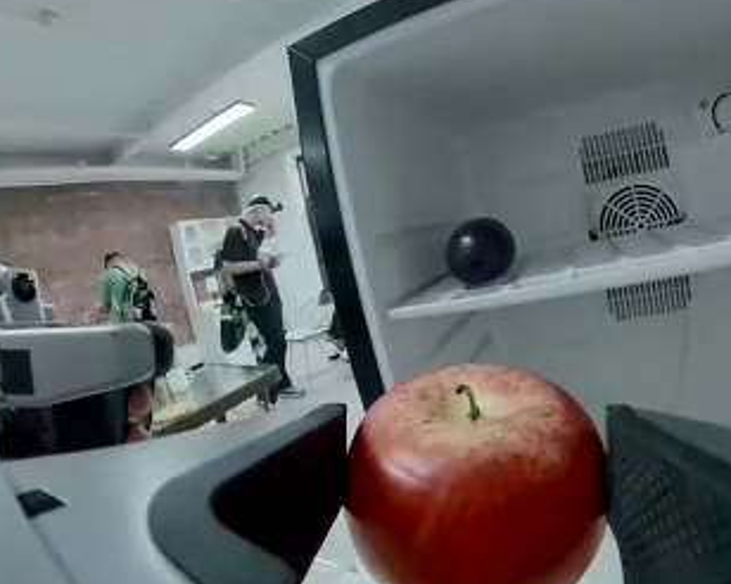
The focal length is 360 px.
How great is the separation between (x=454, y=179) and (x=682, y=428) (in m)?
0.312

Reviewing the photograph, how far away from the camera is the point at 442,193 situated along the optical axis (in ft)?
1.004

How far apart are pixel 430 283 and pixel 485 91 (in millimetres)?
162

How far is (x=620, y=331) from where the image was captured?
1.035 feet

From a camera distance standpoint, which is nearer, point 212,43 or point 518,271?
point 518,271

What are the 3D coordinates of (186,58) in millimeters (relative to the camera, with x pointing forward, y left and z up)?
(2589, 1588, 1814)

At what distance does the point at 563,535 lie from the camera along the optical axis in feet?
0.233

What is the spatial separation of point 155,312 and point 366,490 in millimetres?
3904

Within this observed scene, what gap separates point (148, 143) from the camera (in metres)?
3.647

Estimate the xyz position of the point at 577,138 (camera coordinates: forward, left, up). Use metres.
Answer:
(0.287, -0.204, 0.149)

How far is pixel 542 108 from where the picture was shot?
28.7cm

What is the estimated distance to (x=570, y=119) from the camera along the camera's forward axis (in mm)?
285

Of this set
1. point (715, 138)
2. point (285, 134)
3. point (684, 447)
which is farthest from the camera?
point (285, 134)

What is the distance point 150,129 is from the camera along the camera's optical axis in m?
3.340

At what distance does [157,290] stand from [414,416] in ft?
16.433

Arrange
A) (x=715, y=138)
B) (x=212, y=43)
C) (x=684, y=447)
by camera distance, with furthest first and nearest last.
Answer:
(x=212, y=43)
(x=715, y=138)
(x=684, y=447)

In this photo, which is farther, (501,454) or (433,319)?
(433,319)

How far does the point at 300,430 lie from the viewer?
8.4 centimetres

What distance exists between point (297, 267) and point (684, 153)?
14.749ft

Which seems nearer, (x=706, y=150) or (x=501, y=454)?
(x=501, y=454)

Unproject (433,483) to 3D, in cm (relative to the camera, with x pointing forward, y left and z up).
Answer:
(7.9, -1.3, -4.4)

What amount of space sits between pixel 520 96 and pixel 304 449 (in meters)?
0.304

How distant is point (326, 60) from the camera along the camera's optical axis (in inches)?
7.51
